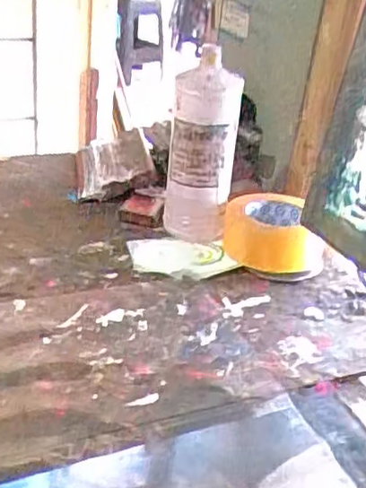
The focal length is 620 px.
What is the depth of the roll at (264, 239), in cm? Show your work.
Edges: (223, 243), (325, 243)
True size ≈ 12.8 cm
Size in pixels = 325 − 223 = 102 px
Distance from the camera = focal length × true size / size in pixels = 620 × 12.8 / 102 = 77.8 cm
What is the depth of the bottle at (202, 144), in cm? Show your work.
Edges: (212, 44), (195, 242)
True size ≈ 24.4 cm
Size in pixels = √((212 − 195)² + (242 − 44)²) = 199 px
Distance from the camera = focal length × true size / size in pixels = 620 × 24.4 / 199 = 76.0 cm
